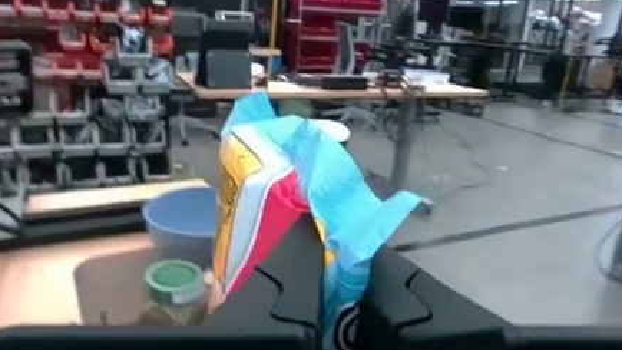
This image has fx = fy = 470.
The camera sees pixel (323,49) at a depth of 16.9 ft.
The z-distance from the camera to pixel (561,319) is 6.8 ft.
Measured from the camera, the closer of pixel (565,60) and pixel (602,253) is pixel (602,253).
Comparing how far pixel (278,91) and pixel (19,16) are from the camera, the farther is pixel (278,91).
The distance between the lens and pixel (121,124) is 7.2 ft.
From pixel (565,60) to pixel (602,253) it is 13.1 ft.
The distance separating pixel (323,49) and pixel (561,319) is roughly 12.5 ft.
